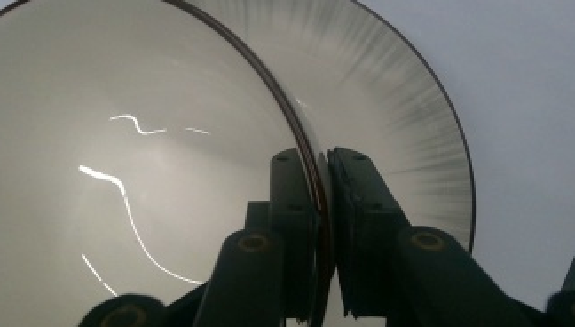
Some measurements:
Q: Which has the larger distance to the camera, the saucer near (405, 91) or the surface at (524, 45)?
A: the surface at (524, 45)
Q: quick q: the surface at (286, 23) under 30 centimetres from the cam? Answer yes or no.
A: yes
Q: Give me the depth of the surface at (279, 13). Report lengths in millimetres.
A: 156 millimetres
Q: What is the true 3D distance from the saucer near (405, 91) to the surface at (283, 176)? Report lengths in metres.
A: 0.091 metres
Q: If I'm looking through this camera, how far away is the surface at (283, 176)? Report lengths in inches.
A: 3.4 inches
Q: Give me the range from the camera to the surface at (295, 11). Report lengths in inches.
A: 6.1 inches
